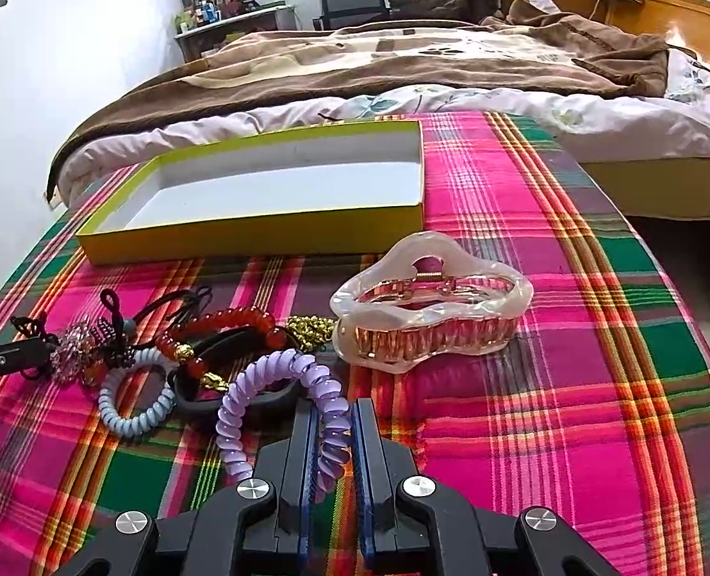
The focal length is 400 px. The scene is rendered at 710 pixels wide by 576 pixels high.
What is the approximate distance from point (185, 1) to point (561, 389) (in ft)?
10.357

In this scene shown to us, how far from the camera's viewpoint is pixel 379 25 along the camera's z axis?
1.595 metres

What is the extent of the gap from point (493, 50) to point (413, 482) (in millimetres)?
1362

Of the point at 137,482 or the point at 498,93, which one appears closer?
the point at 137,482

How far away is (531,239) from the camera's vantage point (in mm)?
237

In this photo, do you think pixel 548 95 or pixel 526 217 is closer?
pixel 526 217

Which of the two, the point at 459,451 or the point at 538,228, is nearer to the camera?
the point at 459,451

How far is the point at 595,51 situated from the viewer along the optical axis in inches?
40.50

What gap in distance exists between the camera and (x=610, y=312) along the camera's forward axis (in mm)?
185

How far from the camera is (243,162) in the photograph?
14.48 inches

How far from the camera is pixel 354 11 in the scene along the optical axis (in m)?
2.223

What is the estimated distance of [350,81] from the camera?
793mm

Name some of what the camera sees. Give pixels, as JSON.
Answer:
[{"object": "lilac spiral hair tie", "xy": [270, 389]}]

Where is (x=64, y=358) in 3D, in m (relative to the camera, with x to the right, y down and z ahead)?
(-0.184, 0.042, 0.198)

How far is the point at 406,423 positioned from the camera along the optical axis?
0.515 feet

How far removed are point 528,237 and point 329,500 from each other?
0.646ft

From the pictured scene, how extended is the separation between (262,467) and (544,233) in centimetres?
23.1

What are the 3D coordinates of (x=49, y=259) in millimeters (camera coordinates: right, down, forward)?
(-320, -36, 323)
